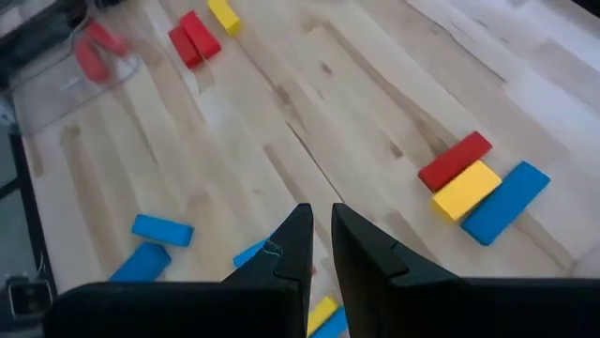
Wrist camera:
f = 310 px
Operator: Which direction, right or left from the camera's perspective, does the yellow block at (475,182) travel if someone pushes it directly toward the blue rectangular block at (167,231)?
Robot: left
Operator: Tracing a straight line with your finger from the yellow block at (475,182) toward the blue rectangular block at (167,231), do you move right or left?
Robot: left
